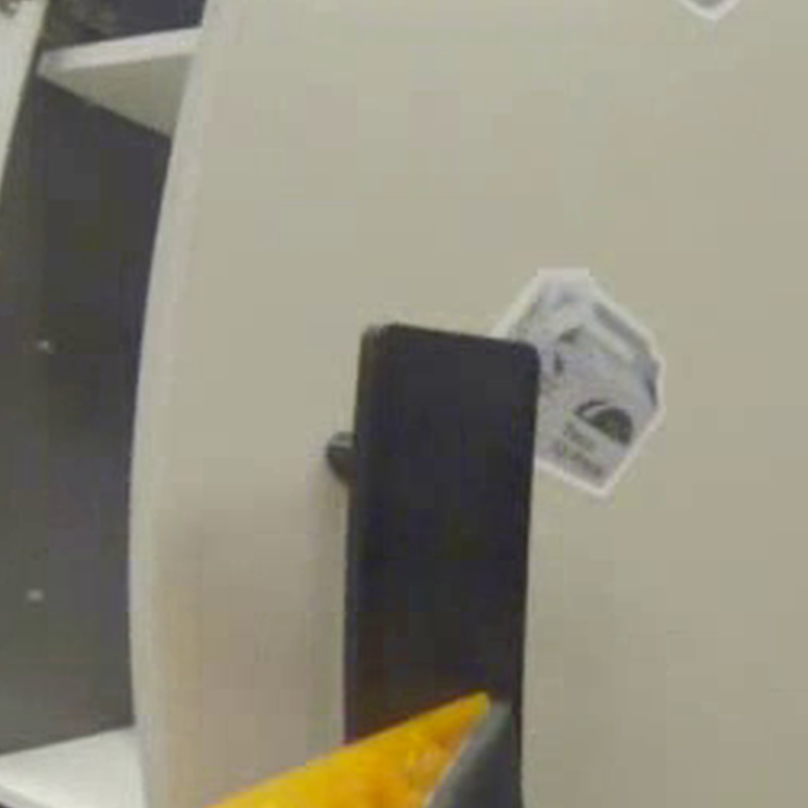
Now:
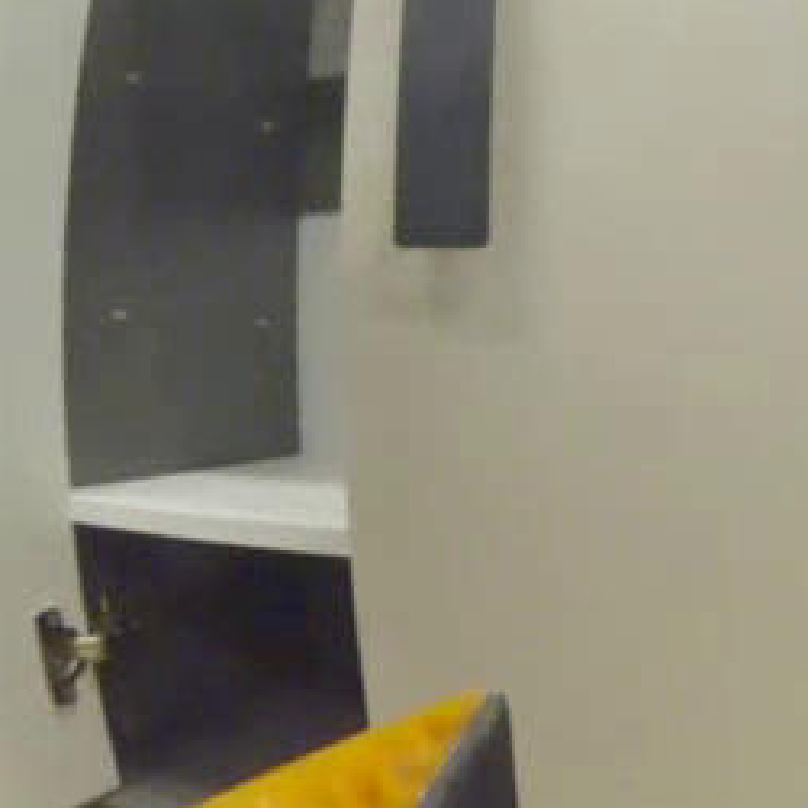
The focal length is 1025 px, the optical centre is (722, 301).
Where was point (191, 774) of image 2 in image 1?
out of view
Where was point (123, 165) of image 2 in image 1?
[31, 434]
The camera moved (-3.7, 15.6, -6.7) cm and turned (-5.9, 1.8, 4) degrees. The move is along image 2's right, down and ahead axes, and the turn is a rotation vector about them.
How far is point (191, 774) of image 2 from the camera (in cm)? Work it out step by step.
Same point in image 1: out of view, so can't triangulate
Depth ≈ 53.0 cm
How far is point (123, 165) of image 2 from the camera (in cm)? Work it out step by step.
Same point in image 1: (31, 434)
Lens distortion: too large to triangulate
Depth ≈ 53.9 cm
